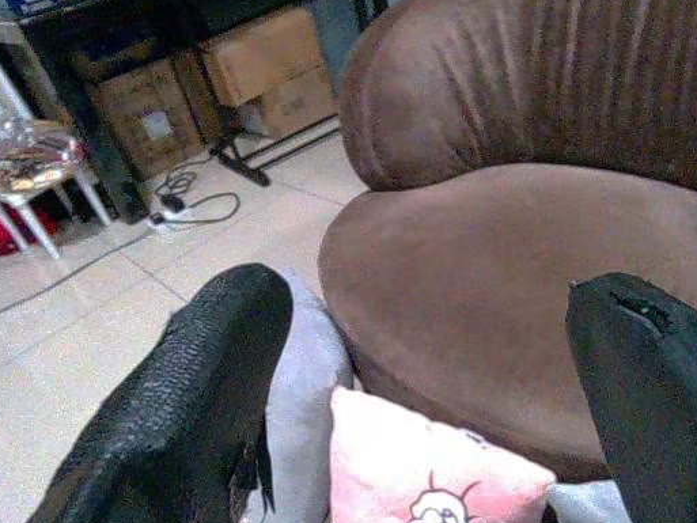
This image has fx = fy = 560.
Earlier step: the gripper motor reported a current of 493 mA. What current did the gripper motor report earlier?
The gripper motor reported 493 mA.

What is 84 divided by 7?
84 divided by 7 is 12.

Checking: how far is the spot at (378, 466) from my camera right now?
0.64 metres or so.

From the camera's point of view, how much farther is the pink pillow at (436, 516) than the spot at (182, 370)?
Something like 0.52 metres.

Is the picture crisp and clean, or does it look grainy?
It looks grainy and a little soft.

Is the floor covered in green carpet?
No, it's pale, shiny tile.

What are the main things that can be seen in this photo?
Sofa, pillows, cardboard boxes, cable, chair, black gripper fingers

